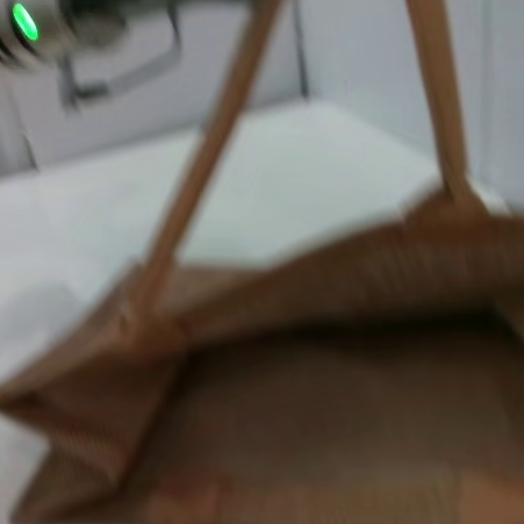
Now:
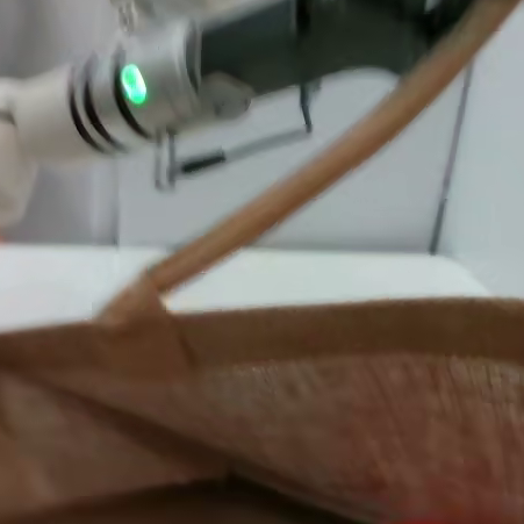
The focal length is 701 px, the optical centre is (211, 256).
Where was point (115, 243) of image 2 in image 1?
[35, 166]
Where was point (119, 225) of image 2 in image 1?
[32, 151]
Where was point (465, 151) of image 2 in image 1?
[312, 3]
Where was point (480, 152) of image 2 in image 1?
[324, 1]
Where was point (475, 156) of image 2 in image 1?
[321, 5]
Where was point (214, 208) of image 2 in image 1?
[112, 112]
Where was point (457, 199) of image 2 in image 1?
[316, 47]
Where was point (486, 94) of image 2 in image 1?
out of view
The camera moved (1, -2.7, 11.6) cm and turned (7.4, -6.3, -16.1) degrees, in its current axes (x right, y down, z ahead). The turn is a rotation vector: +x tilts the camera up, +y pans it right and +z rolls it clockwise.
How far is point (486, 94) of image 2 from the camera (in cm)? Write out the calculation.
In image 1: out of view, so can't triangulate
Depth by eye: about 78.5 cm
